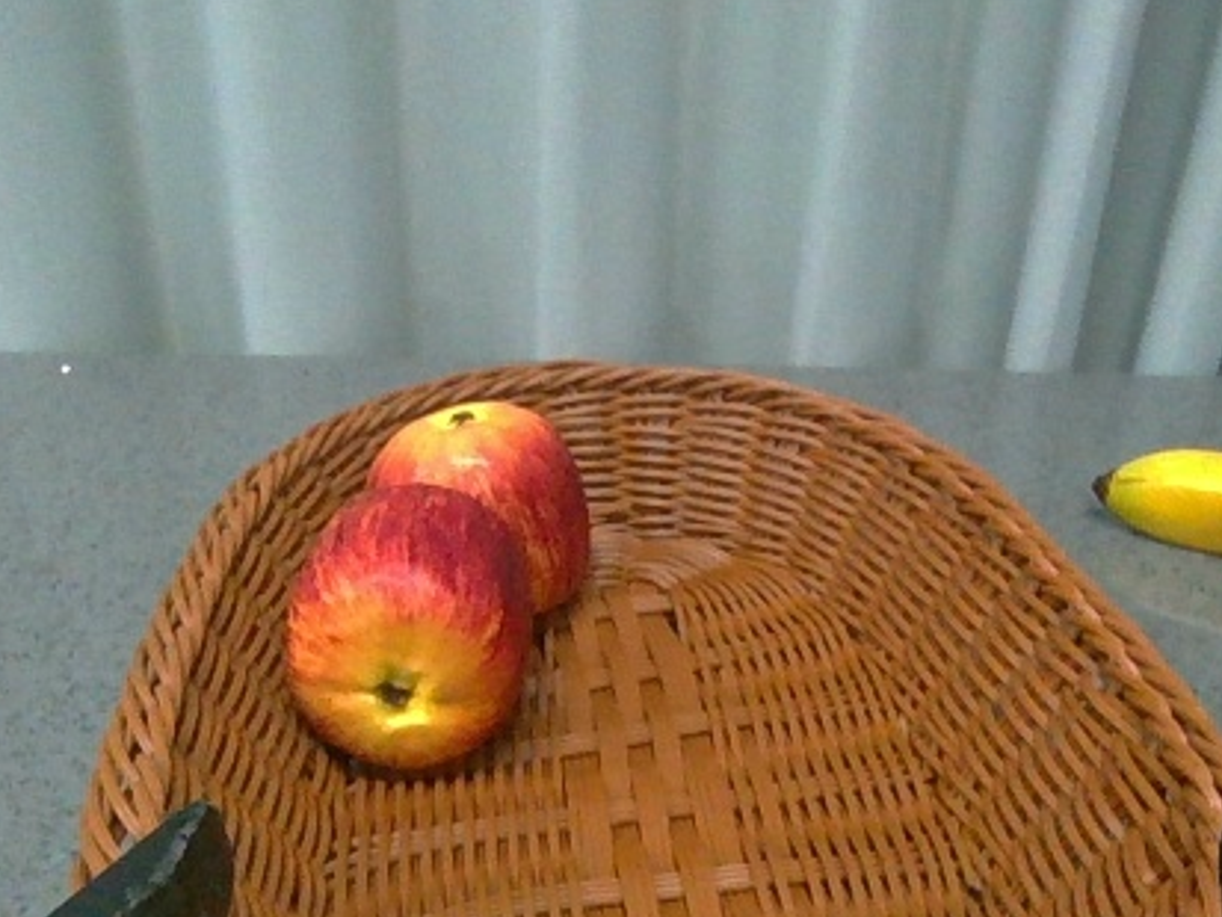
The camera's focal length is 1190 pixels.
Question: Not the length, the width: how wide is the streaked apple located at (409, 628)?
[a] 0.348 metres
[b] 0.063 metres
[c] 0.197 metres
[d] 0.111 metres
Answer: b

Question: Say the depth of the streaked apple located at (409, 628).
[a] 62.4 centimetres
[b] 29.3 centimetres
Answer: b

